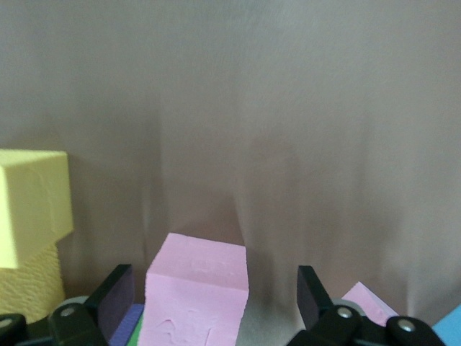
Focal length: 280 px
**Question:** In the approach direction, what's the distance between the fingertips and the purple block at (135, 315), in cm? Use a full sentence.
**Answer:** Measured along the approach axis, the fingertips are short of the purple block at (135, 315) by 5.6 centimetres.

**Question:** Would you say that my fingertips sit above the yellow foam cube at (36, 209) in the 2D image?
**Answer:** No.

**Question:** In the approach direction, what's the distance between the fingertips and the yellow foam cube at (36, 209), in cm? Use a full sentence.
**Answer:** Measured along the approach axis, the fingertips are short of the yellow foam cube at (36, 209) by 1.8 centimetres.

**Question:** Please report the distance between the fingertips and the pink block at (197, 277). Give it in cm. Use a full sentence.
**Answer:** The pink block at (197, 277) sits 1.2 centimetres from the gripper's fingertips.

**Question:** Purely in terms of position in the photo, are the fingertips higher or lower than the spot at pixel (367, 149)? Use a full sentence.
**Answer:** The fingertips are lower in the photo.

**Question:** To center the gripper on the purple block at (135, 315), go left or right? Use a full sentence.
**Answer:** To bring the tool in line with the purple block at (135, 315), nudge it left.

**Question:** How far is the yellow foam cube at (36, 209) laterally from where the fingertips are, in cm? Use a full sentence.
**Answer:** To be in line with the yellow foam cube at (36, 209), the fingertips should slide 11.7 centimetres to the left.

